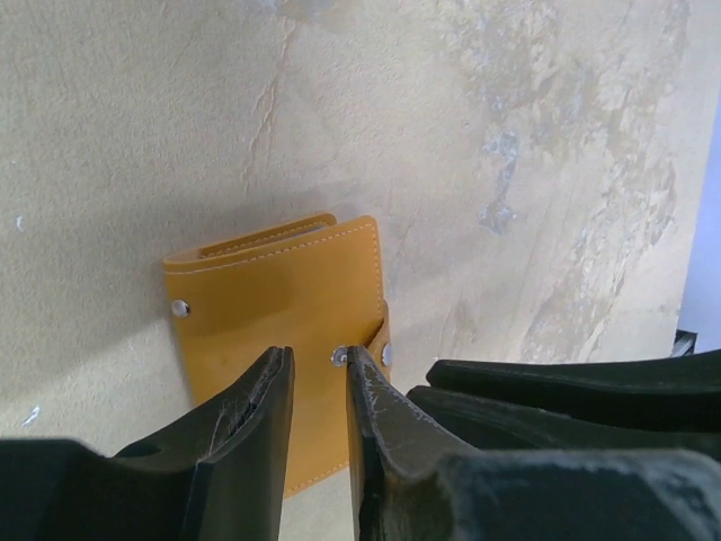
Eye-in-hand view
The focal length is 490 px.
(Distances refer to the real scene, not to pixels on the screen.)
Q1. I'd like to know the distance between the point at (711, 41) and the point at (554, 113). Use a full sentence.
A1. In the real scene, the point at (711, 41) and the point at (554, 113) are separated by 25.2 cm, point to point.

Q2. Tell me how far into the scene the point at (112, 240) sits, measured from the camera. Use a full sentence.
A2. The photo places the point at (112, 240) at a depth of 14.5 cm.

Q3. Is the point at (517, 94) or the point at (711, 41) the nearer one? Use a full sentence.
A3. Of the point at (517, 94) and the point at (711, 41), the shallower in depth is the point at (517, 94).

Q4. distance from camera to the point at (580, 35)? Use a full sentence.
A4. The range from the camera to the point at (580, 35) is 28.9 cm.

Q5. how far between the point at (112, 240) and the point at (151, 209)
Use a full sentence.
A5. The 3D distance between the point at (112, 240) and the point at (151, 209) comes to 1.5 cm.

